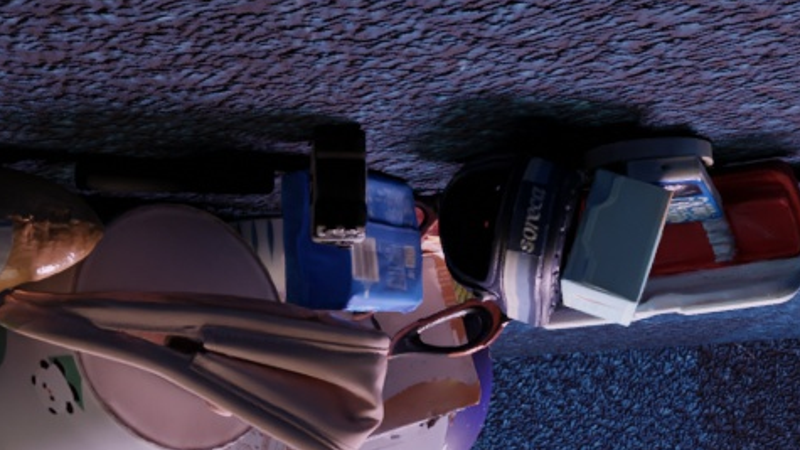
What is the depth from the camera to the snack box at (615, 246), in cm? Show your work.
Edges: (635, 178), (590, 315)
True size parallel to the image plane ≈ 9.4 cm
Size in pixels = √((635 − 590)² + (315 − 178)²) = 144 px
Focal length ≈ 1550 px
Depth = focal length × true size / size in pixels = 1550 × 9.4 / 144 = 101.2 cm
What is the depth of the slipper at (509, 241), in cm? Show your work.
Edges: (525, 157), (526, 324)
True size parallel to the image plane ≈ 11.0 cm
Size in pixels = √((526 − 525)² + (324 − 157)²) = 167 px
Depth = focal length × true size / size in pixels = 1550 × 11.0 / 167 = 102.1 cm
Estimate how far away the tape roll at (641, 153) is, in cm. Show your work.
Edges: (584, 164), (713, 154)
True size parallel to the image plane ≈ 8.6 cm
Size in pixels = √((713 − 584)² + (164 − 154)²) = 129 px
Depth = focal length × true size / size in pixels = 1550 × 8.6 / 129 = 103.3 cm
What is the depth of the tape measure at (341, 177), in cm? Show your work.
Edges: (338, 124), (338, 245)
True size parallel to the image plane ≈ 7.2 cm
Size in pixels = 245 − 124 = 121 px
Depth = focal length × true size / size in pixels = 1550 × 7.2 / 121 = 92.2 cm
